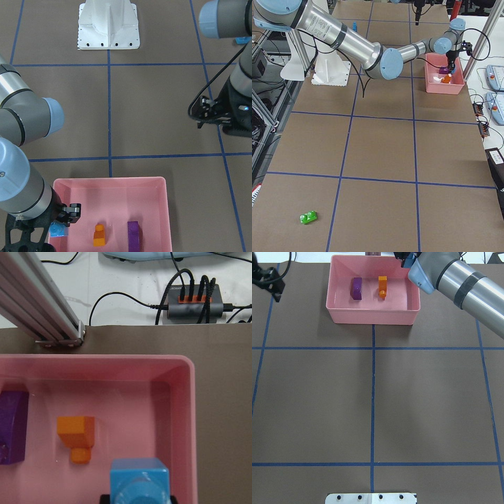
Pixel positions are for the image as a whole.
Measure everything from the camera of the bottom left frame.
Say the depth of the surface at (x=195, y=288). 17.1 inches
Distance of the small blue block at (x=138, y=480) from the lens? 5.6 inches
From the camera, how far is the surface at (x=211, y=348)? 13.3 inches
